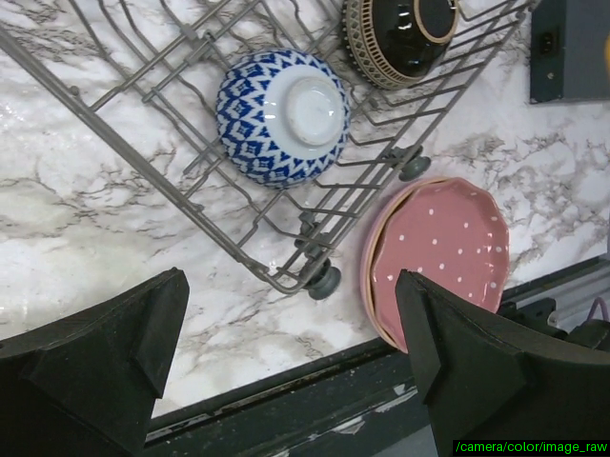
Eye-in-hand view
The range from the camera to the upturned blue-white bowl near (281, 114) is twenty-seven centimetres.
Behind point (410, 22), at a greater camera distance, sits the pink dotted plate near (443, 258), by twelve centimetres.
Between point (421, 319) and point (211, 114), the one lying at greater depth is point (211, 114).
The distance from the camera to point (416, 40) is thirty-one centimetres.
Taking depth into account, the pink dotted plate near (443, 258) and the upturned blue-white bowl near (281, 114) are twenty-five centimetres apart.
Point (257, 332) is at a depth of thirty-six centimetres.
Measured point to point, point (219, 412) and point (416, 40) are thirty-eight centimetres apart.
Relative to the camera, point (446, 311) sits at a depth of ten centimetres.
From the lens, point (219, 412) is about thirty-five centimetres away.
